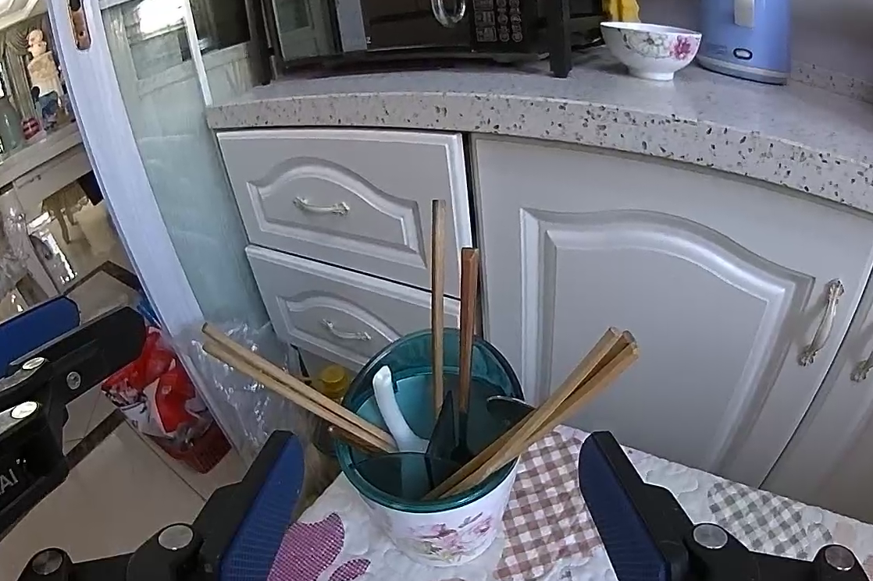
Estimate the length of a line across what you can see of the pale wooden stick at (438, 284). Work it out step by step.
Actual size ≈ 14.8 cm
Edges: (438, 200), (438, 414)
Size in the image = 414 − 200 = 214 px
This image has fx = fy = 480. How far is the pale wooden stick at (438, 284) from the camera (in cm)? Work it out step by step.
Distance = focal length × actual size ÷ size in the image = 480 × 14.8 ÷ 214 = 33.2 cm
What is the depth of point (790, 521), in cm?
29.9
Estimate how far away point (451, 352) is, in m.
0.33
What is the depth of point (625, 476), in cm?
9.7
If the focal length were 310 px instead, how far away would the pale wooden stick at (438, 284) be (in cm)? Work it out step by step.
Distance = focal length × actual size ÷ size in the image = 310 × 14.8 ÷ 214 = 21.4 cm
